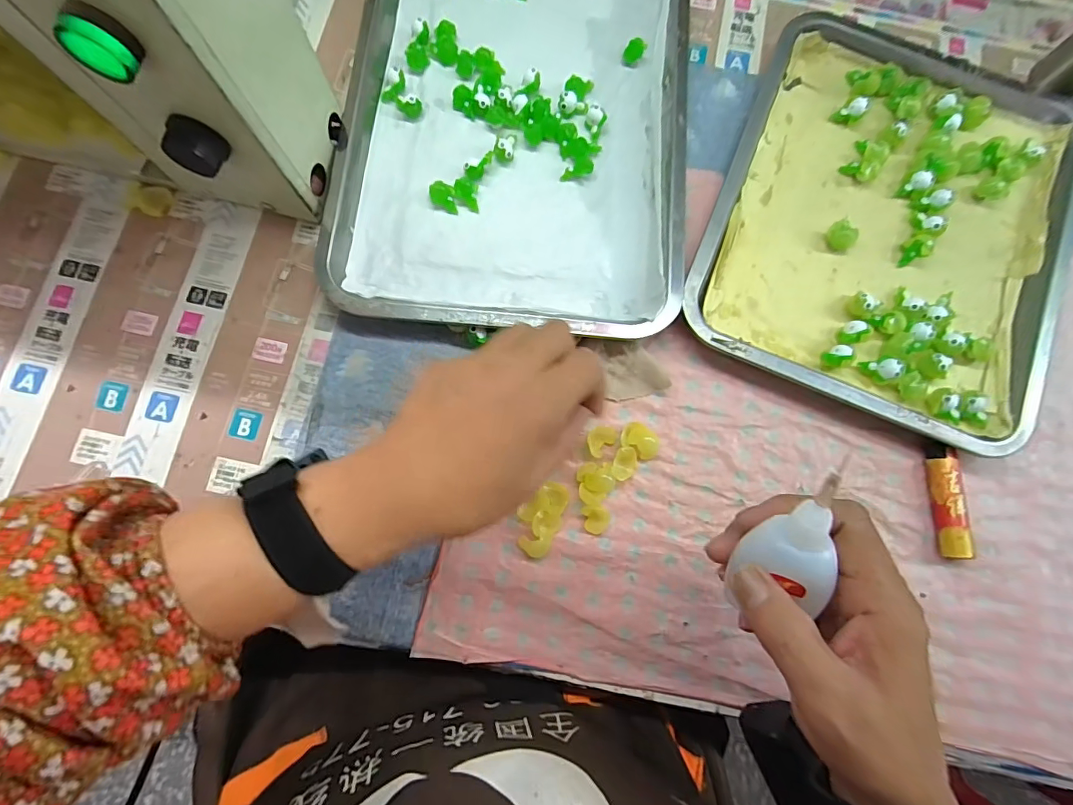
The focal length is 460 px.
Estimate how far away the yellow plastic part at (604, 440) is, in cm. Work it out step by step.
Endpoints: (599, 425), (599, 458)
True size: about 2.4 cm
Apparent size = 458 - 425 = 33 px
Depth = focal length * true size / apparent size = 460 * 2.4 / 33 = 33.5 cm
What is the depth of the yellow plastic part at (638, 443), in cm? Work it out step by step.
Endpoints: (624, 427), (657, 455)
True size: about 3.1 cm
Apparent size = sqrt((657 - 624)^2 + (455 - 427)^2) = 43 px
Depth = focal length * true size / apparent size = 460 * 3.1 / 43 = 33.2 cm
